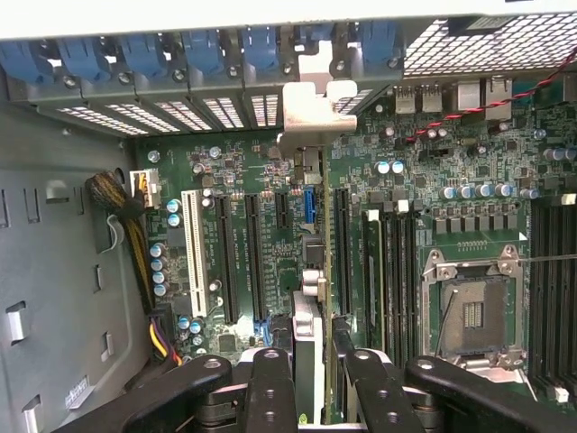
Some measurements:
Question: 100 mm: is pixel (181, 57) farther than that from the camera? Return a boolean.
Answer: true

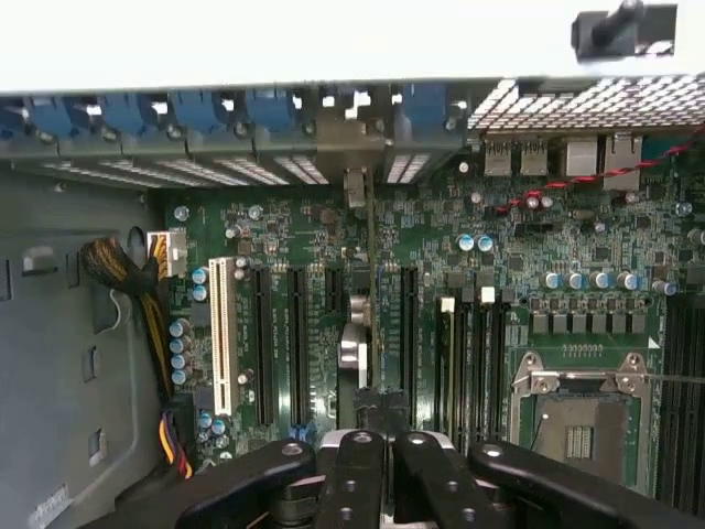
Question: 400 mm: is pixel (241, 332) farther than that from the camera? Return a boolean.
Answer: false

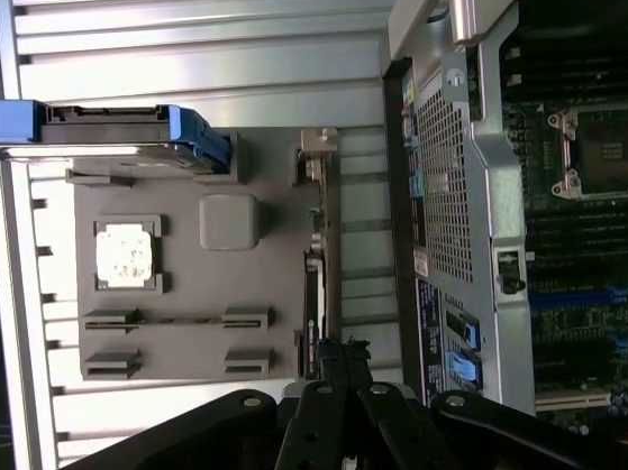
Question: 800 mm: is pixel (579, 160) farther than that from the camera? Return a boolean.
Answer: false

